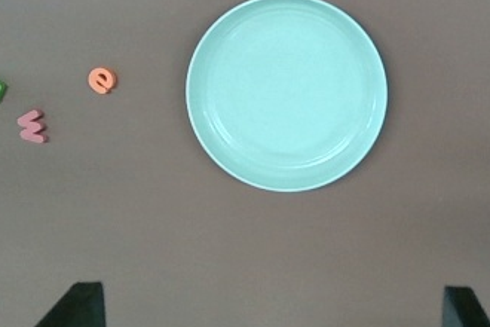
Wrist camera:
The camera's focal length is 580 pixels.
[request] if the hand moves 300 mm straight ahead, does it still fall short of the round mint-green plate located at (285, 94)
Answer yes or no.
[reply] Yes
[request] How much up or down, in gripper terms, separates the jaws' aim from the round mint-green plate?
[reply] Up by 6 mm
